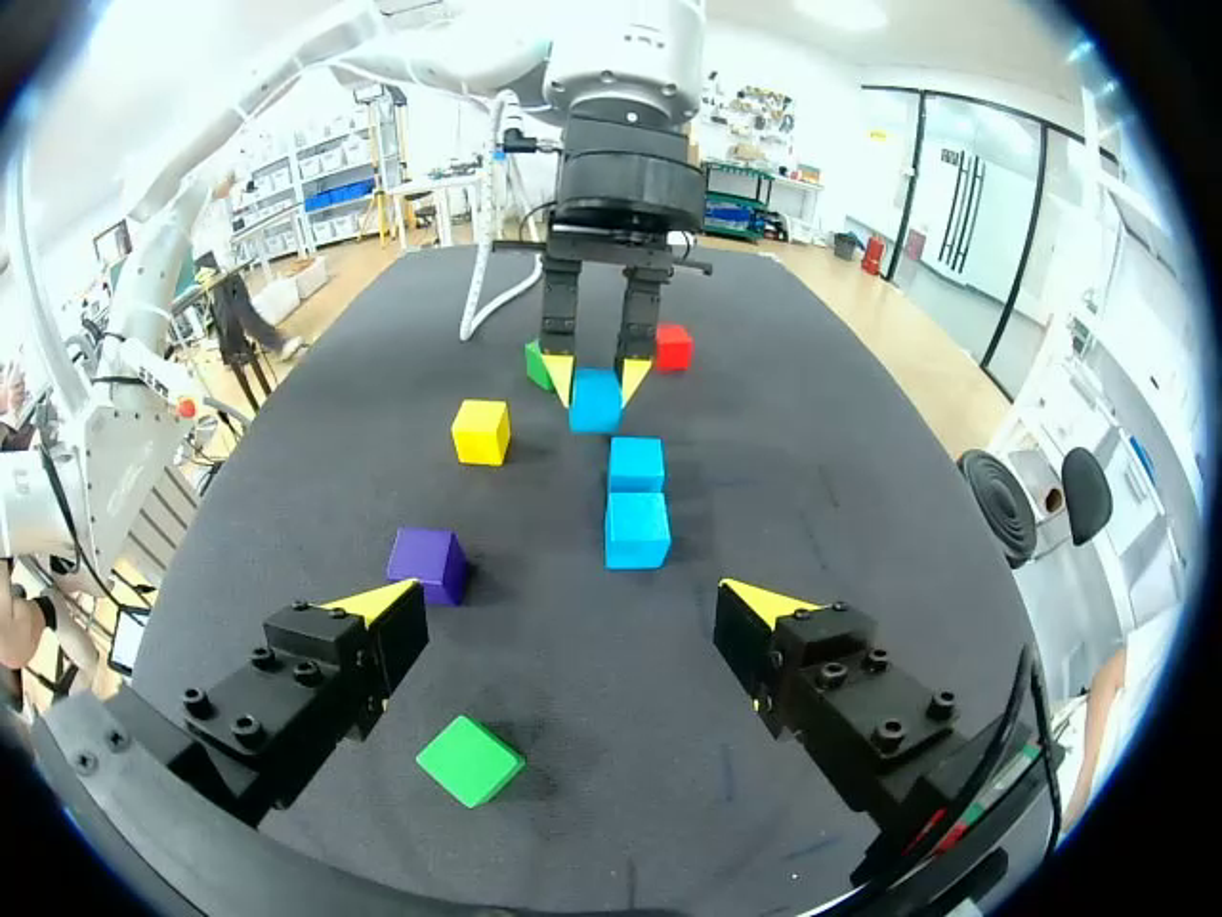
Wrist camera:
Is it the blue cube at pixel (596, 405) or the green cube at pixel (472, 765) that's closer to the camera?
green cube
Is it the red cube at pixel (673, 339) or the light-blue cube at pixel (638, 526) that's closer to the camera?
light-blue cube
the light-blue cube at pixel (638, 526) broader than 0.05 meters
No.
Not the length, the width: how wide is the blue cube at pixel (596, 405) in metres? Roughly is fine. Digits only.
0.03
